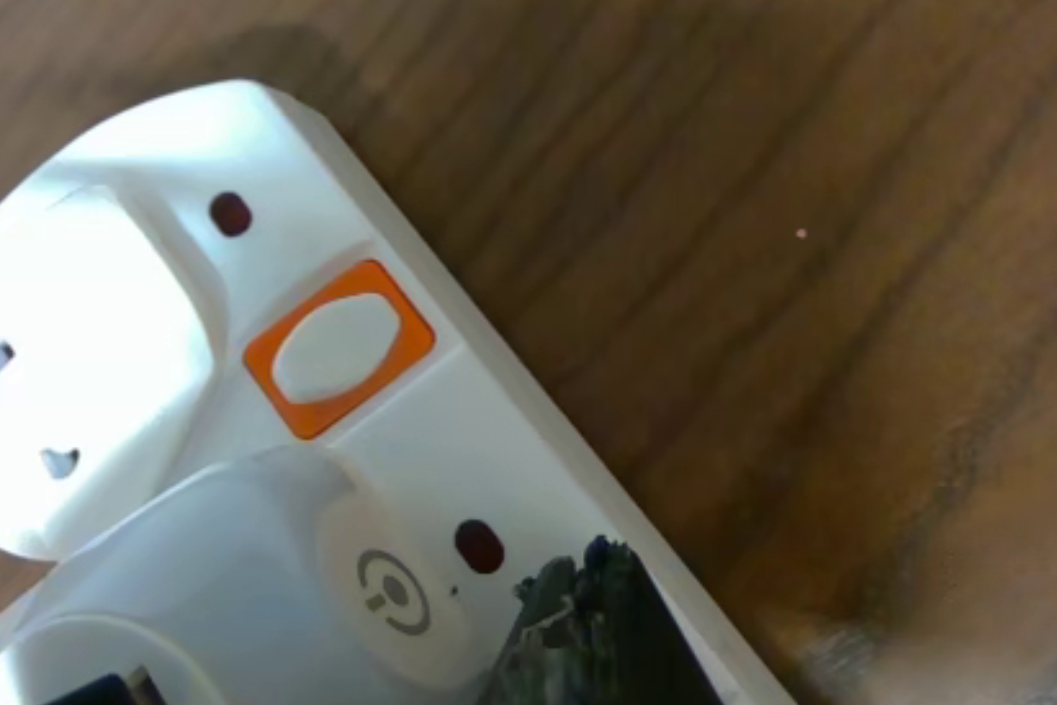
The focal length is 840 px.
Do you know how wide the orange button @ <312, 418> is in inches? ~0.6 inches.
Report the longest visible dimension of the orange button @ <312, 418>. Report lengths in inches. ~0.8 inches.
So how far away from us is the orange button @ <312, 418> in this picture in inches? ~4.1 inches.
